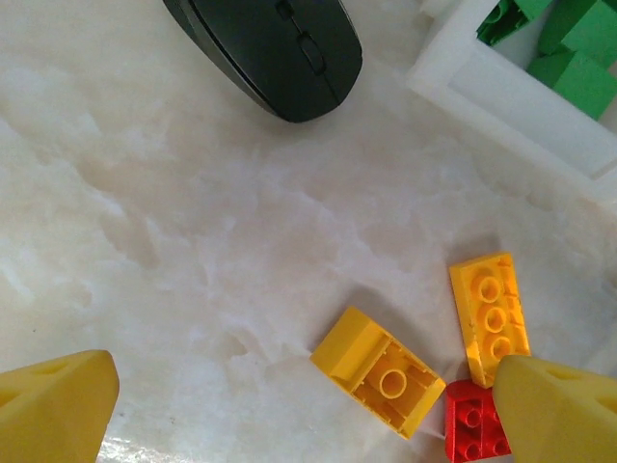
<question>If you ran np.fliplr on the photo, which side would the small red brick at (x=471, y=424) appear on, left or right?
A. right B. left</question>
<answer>B</answer>
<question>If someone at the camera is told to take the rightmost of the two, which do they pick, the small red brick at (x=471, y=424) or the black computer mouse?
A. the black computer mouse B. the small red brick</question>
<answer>B</answer>
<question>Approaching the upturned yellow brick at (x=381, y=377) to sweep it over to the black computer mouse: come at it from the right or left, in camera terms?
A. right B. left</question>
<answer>A</answer>
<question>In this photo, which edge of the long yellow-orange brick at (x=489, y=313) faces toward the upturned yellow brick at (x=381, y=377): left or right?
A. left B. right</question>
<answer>A</answer>
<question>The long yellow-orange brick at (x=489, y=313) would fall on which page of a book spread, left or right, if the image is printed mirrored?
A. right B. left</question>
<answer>B</answer>
